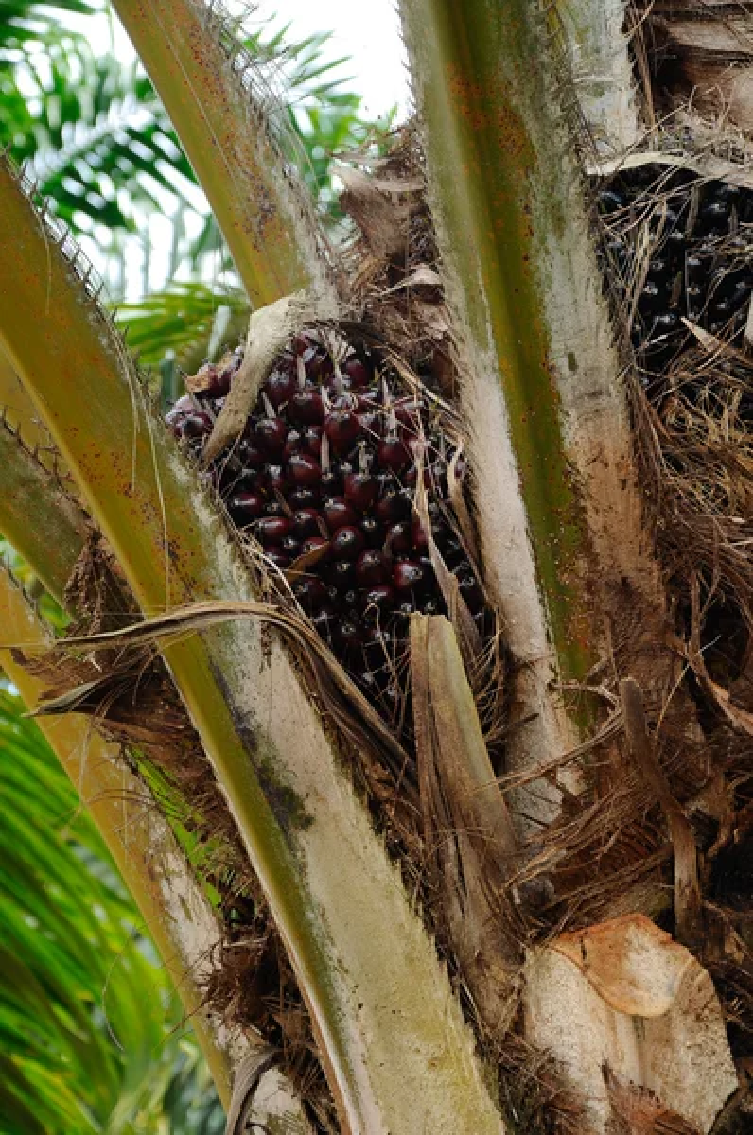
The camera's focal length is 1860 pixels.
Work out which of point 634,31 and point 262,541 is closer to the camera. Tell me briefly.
Point 262,541, I think.

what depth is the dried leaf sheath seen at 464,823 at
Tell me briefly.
1.31 metres.

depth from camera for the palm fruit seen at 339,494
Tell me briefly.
Maybe 1.40 metres.

